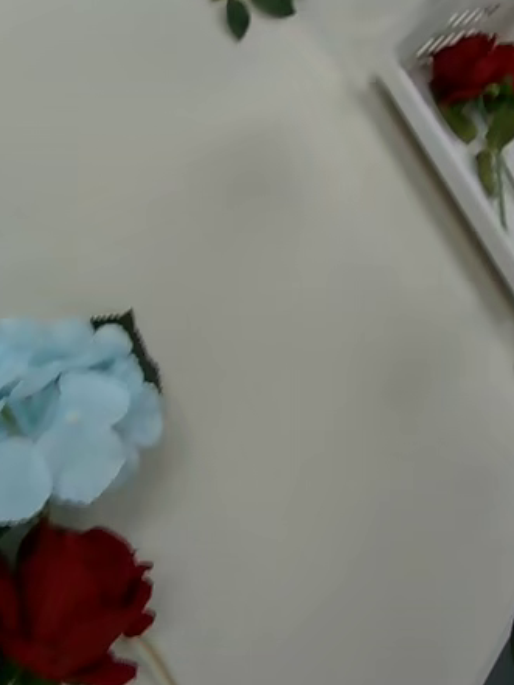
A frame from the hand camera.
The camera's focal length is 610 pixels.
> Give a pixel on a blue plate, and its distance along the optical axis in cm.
This photo doesn't show any blue plate.
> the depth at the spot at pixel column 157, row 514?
I'd say 38.6 cm.
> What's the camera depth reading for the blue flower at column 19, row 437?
The camera is 27.3 cm from the blue flower at column 19, row 437.
